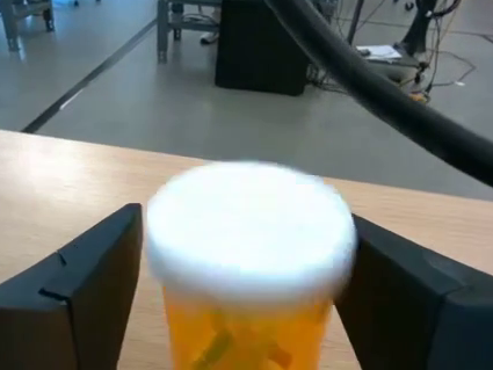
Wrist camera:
**As seen in the frame, on which horizontal side of the fingertips is the white cap seen at <179, 241>?**
left

**Considering only straight-line distance, is the orange medicine bottle seen at <251, 299> more than 4 inches from the gripper's fingertips?**
no

